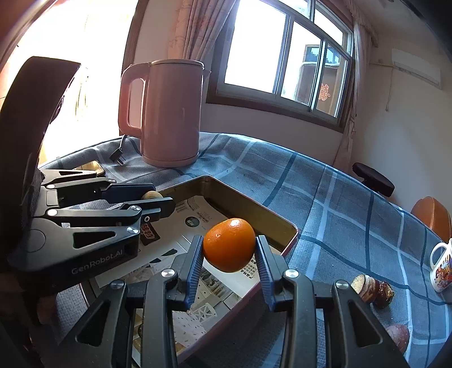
**Thinking about their actual sizes, which is smaller, the pink kettle or the orange at pixel (229, 243)?**
The orange

**Would getting the pink kettle to the orange at pixel (229, 243) involve moving it closer to the camera or farther from the camera?**
Closer

**If the orange at pixel (229, 243) is your reference, is the pink kettle up or down in this image?**
Up

